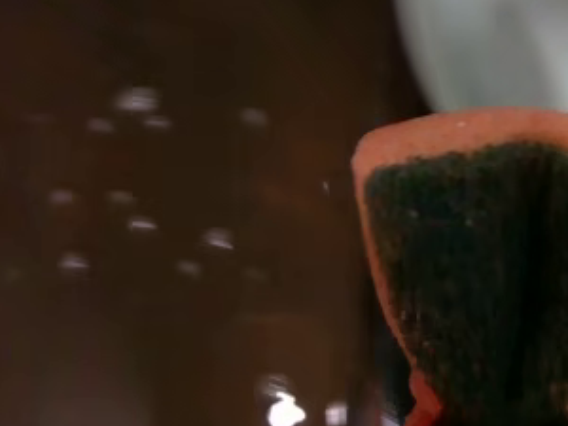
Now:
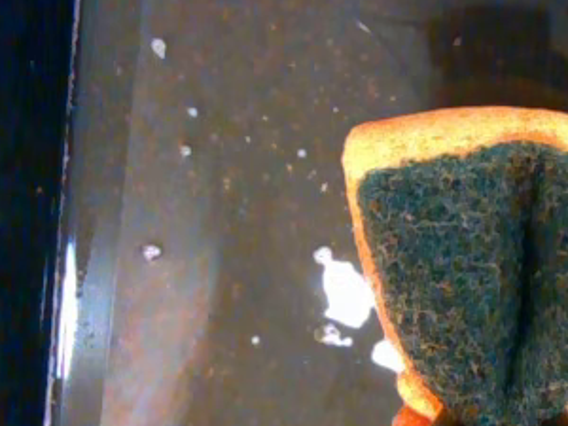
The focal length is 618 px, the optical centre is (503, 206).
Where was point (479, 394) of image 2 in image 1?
moved
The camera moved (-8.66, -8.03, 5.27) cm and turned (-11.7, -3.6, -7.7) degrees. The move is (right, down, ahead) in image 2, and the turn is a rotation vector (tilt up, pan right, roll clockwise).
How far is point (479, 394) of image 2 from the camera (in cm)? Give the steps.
Match in image 1: it moved, so can't triangulate
Depth ≈ 8.1 cm
